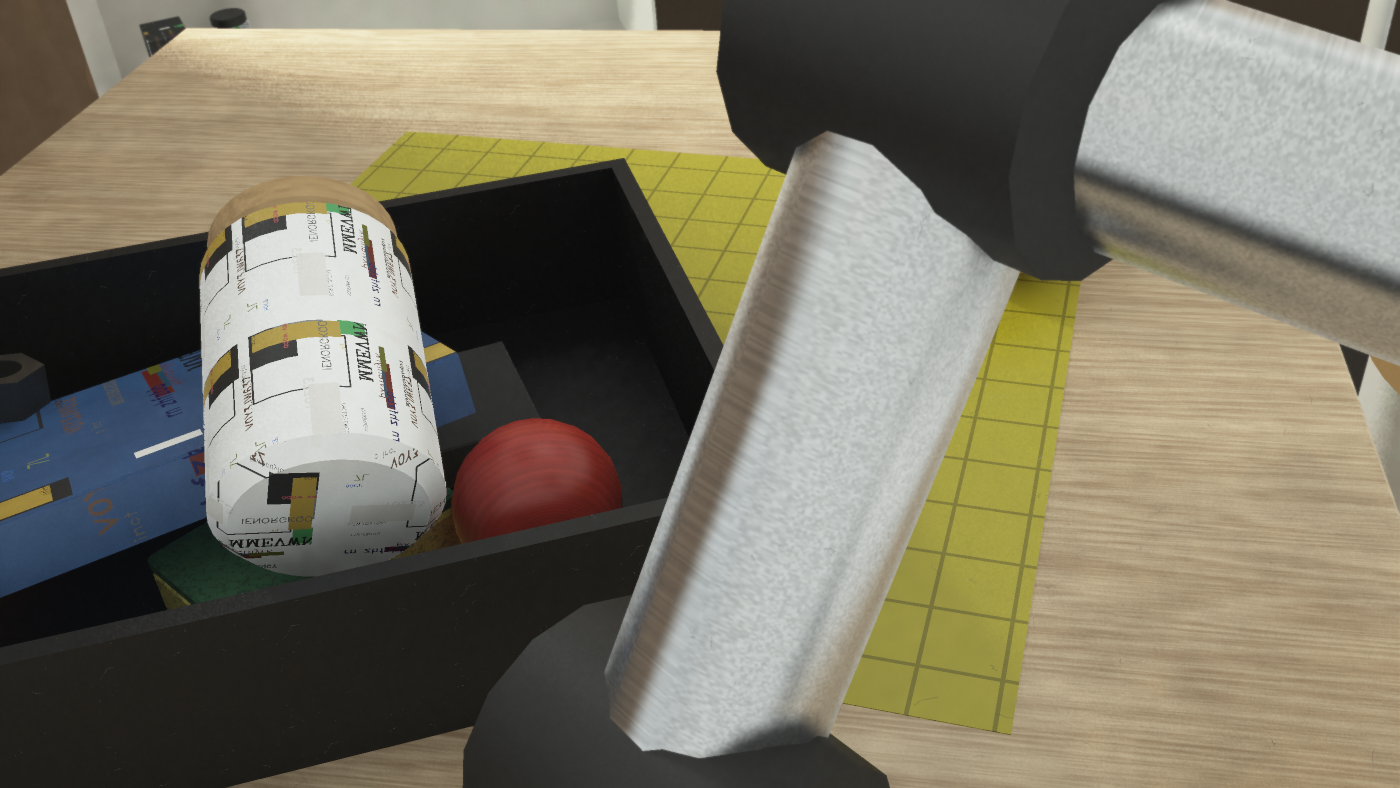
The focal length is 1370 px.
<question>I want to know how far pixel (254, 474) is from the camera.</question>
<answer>It's about 42.8 centimetres away.</answer>
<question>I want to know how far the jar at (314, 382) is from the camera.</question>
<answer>It's about 44.0 centimetres away.</answer>
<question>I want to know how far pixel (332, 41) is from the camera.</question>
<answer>It's about 101.7 centimetres away.</answer>
